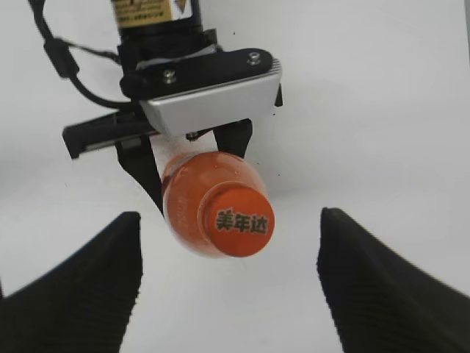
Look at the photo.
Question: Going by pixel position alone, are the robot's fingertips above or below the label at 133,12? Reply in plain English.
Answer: In the picture, the robot's fingertips are below the label at 133,12.

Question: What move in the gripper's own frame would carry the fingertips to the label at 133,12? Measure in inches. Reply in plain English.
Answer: About 2.2 inches to the left, 2.6 inches up and 5.3 inches forward.

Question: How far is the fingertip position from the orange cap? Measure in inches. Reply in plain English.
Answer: roughly 0.9 inches

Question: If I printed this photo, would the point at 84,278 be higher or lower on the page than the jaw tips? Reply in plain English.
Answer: In the photo, the point at 84,278 appears lower than the jaw tips.

